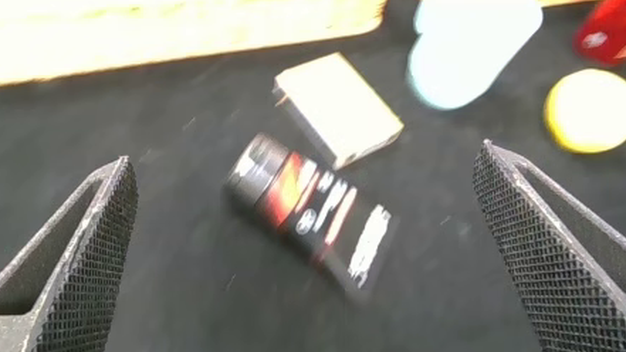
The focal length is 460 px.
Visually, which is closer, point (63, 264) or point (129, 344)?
point (63, 264)

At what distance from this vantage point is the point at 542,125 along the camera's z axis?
1.499 ft

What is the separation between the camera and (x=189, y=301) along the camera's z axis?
0.964 ft

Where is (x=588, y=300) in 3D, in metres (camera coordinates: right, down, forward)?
(0.048, 0.022, 0.085)

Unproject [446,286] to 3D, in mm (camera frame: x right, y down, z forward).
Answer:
(95, 79, 337)

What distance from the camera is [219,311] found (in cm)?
29.4

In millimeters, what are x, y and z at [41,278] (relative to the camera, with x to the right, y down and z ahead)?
(-50, 19, 80)

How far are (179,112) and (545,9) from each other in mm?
457

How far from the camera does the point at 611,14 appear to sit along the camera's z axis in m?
0.496

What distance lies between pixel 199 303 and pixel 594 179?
1.180 feet

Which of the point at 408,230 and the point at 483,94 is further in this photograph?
the point at 483,94

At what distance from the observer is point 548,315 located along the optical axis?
97mm

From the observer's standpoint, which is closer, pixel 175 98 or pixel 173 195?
pixel 173 195

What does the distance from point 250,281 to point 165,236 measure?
68 mm

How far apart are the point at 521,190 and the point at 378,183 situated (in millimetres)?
271

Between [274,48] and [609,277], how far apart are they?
0.391 m

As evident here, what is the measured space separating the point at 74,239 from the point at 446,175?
1.148 feet

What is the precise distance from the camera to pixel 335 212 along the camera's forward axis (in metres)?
0.319

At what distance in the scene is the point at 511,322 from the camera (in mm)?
332

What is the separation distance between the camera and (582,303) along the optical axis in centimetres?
8.7

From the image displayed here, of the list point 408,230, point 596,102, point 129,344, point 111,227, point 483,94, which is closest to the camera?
point 111,227

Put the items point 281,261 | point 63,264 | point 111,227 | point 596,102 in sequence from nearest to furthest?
point 63,264, point 111,227, point 281,261, point 596,102

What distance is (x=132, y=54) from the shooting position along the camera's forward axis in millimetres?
381
